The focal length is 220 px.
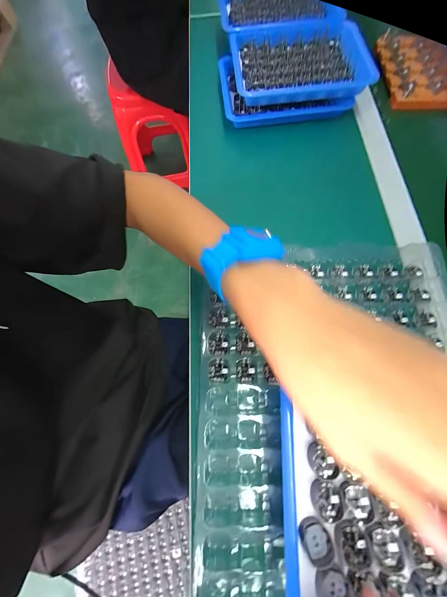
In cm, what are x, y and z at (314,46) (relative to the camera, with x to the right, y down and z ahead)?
(15.1, -41.9, 36.3)

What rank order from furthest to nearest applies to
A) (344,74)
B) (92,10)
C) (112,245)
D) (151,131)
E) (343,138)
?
1. (151,131)
2. (92,10)
3. (343,138)
4. (344,74)
5. (112,245)

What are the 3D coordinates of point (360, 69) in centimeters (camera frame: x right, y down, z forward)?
(20.6, -34.4, 32.9)

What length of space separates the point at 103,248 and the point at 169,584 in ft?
2.97

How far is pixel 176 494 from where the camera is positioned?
28.7 cm

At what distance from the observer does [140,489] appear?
0.28m

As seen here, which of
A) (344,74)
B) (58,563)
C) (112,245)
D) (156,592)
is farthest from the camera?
(156,592)

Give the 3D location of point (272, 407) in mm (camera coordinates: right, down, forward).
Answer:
(53, 117, 234)

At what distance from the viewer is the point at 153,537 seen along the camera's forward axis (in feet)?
2.06

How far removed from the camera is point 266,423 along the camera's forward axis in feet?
0.76

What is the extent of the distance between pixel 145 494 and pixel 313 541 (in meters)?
0.20

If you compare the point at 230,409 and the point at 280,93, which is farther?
the point at 280,93

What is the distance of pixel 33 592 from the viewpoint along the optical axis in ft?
2.29

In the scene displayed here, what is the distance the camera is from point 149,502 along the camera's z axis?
0.28m

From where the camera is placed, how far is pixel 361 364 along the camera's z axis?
10.1 cm

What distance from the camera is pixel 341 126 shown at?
1.298 feet

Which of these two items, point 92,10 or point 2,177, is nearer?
point 2,177

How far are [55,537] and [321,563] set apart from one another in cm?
29.8

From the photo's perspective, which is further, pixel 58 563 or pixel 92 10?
pixel 92 10

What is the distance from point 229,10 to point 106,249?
1.657 ft

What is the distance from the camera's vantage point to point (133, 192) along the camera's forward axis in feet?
0.71

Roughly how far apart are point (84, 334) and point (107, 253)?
0.12 m

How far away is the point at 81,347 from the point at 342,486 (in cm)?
32.7
